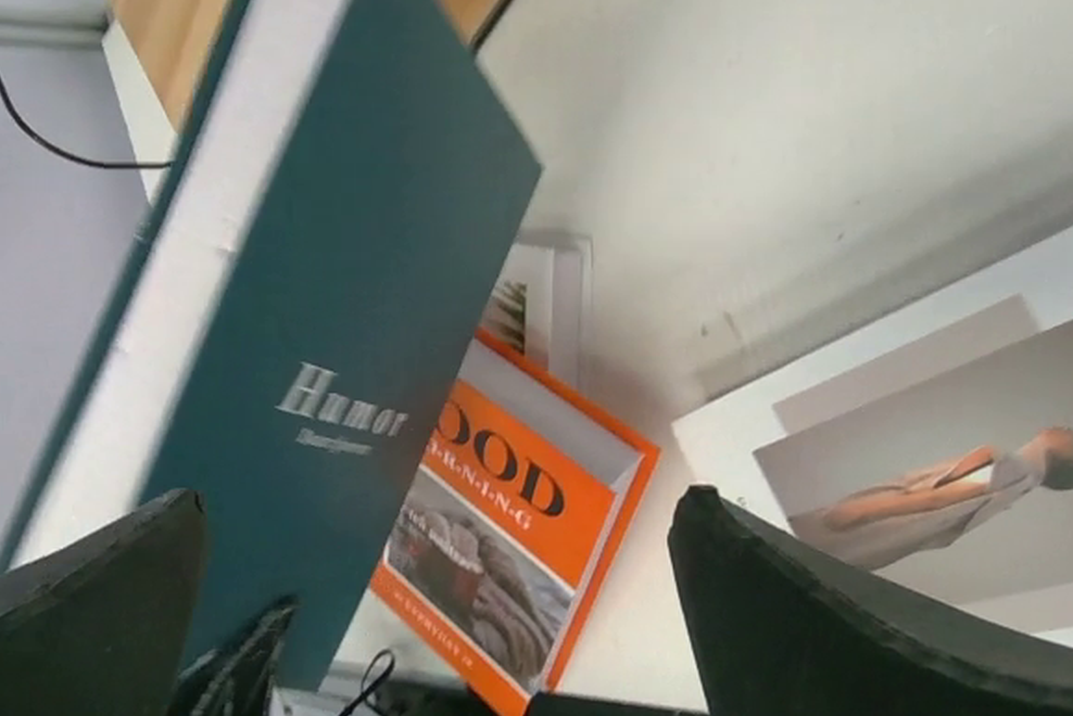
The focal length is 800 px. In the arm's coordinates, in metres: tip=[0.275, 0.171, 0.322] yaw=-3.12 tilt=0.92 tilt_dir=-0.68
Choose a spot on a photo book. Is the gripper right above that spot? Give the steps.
Photo book: pixel (986, 447)
Spot straight below the gripper: (937, 281)
Gap right in the picture ≈ 0.040 m
Gap up in the picture ≈ -0.057 m
Picture right, in the arm's axes = (cos(yaw), sin(yaw)) = (cos(-3.12), sin(-3.12)) = (-1.000, -0.022)
Picture up, in the arm's axes = (-sin(yaw), cos(yaw)) = (0.022, -1.000)
Move = gap right × picture right + gap up × picture up = 0.040 × (-1.000, -0.022) + (-0.057) × (0.022, -1.000) = (-0.041, 0.056) m
Goal = tip + move = (0.275, 0.171) + (-0.041, 0.056) = (0.234, 0.227) m
Length of the move = √((-0.041)² + 0.056²) = 0.069 m
Lined up (within 0.02 m)? 0.069 ≥ 0.02, so no
